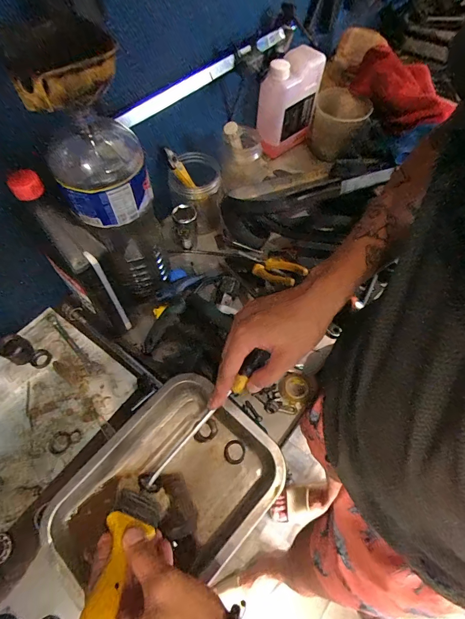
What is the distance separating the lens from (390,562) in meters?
0.434

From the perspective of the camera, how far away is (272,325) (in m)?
0.343

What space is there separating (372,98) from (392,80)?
0.047 metres

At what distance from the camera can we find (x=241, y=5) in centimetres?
56.0

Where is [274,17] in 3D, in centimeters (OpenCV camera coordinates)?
(7.7, -53.4, 62.4)

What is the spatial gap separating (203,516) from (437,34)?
125.7 cm

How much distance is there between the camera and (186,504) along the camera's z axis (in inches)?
16.74

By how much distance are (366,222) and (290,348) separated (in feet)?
0.519

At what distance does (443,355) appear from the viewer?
0.767 ft

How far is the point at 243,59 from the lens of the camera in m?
0.561

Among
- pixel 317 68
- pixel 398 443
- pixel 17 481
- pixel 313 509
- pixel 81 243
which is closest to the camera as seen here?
pixel 398 443

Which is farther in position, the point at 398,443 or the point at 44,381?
the point at 44,381

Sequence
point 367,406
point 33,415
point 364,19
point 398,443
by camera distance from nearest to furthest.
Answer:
point 398,443, point 367,406, point 33,415, point 364,19

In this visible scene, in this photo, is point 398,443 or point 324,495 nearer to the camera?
point 398,443

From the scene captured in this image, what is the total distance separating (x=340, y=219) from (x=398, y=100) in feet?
0.951

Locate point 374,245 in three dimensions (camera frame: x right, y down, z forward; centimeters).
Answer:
(14.4, -6.5, 34.6)

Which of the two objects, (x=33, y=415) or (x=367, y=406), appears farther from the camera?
(x=33, y=415)

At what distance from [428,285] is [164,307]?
40.0cm

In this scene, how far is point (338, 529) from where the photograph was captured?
0.499 metres

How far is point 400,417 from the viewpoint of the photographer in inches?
11.19

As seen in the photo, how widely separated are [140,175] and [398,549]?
0.517 m

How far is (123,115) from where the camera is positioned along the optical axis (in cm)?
44.0

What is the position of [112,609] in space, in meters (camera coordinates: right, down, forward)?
(-0.091, 0.227, 0.258)
